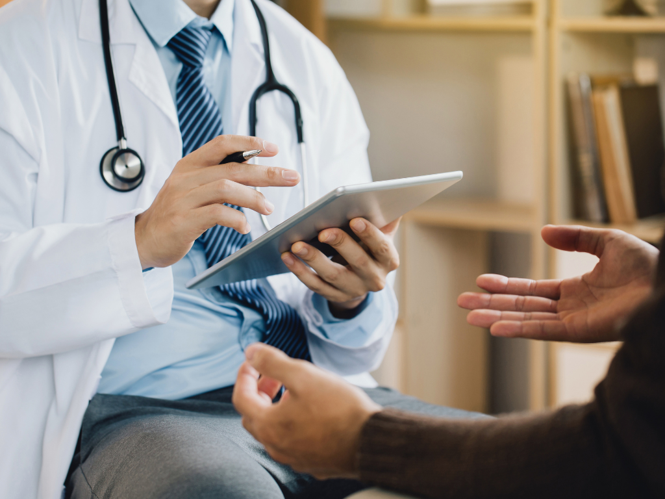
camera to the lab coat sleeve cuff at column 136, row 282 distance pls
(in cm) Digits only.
94.2
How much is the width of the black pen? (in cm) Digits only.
1.1
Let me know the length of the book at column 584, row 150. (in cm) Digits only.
21.8
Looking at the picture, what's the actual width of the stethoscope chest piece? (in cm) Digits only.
4.6
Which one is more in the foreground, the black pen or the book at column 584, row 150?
black pen
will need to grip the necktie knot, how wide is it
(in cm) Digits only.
4.5
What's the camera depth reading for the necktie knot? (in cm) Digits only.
107.1
